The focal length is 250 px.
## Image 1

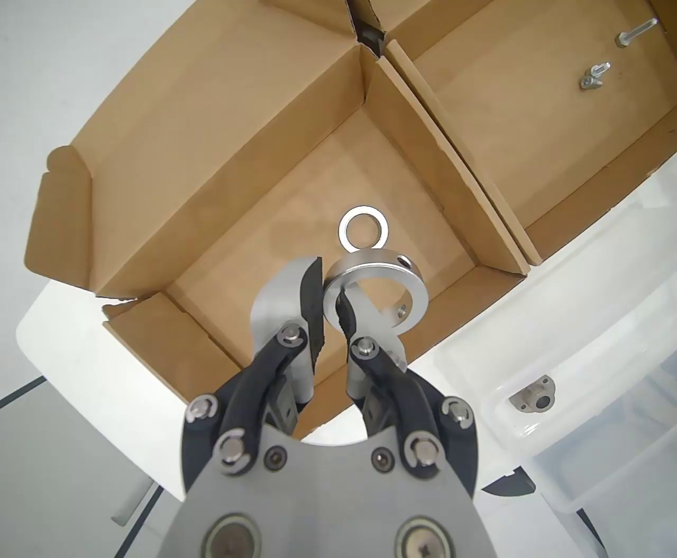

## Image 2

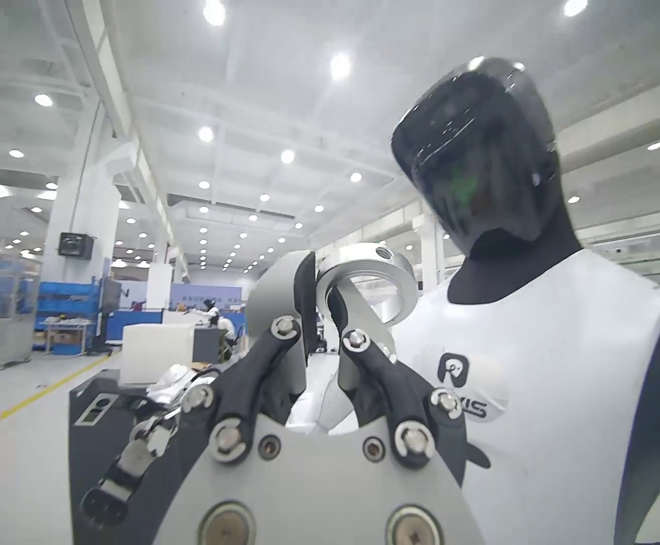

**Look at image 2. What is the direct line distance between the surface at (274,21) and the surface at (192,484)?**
~497.1 cm

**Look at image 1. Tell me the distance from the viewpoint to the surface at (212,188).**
~20.7 cm

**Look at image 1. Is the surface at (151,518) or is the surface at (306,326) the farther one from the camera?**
the surface at (151,518)

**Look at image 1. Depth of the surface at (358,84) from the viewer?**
~21.0 cm

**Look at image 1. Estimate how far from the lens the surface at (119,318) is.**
~23.1 cm

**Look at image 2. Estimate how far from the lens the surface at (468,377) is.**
~22.2 cm

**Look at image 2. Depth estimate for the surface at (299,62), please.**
~383.9 cm

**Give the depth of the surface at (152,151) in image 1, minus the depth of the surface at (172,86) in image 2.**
-398.7 cm

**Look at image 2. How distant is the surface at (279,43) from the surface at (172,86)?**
~216.8 cm

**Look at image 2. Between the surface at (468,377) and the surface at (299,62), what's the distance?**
~509.1 cm

